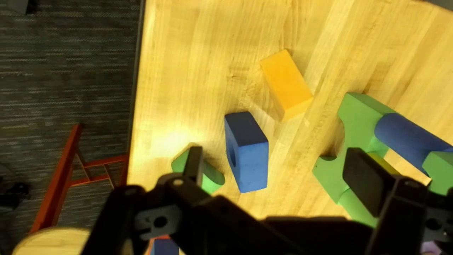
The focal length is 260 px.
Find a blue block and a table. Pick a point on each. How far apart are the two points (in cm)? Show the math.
Blue block: pixel (252, 166), depth ≈ 31.0 cm
Table: pixel (198, 71), depth ≈ 31.8 cm
Difference across the image ≈ 13.3 cm
Depth difference = 31.8 - 31.0 = 0.8 cm
Distance = √(difference across the image² + depth difference²) = √(13.3² + 0.8²) = 13.3 cm
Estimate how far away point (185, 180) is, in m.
0.116
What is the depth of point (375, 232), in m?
0.077
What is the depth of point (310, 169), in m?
0.445
